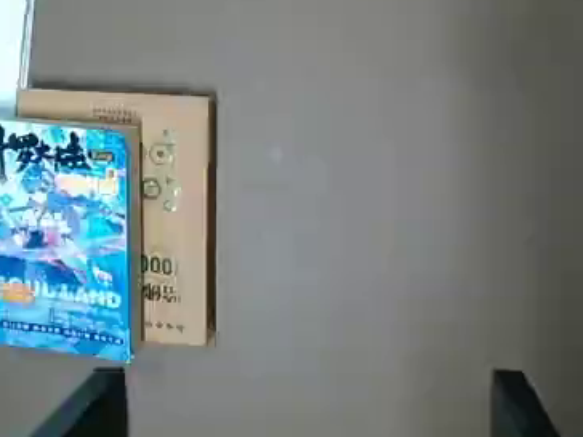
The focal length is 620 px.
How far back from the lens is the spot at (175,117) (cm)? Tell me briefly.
I'd estimate 53.6 centimeters.
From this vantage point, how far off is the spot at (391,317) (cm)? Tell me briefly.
It's roughly 57.6 centimeters from the lens.
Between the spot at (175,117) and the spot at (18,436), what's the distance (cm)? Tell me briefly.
About 38.4 centimeters, straight-line.
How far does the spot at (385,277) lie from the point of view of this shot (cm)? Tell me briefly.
56.6 centimeters or so.
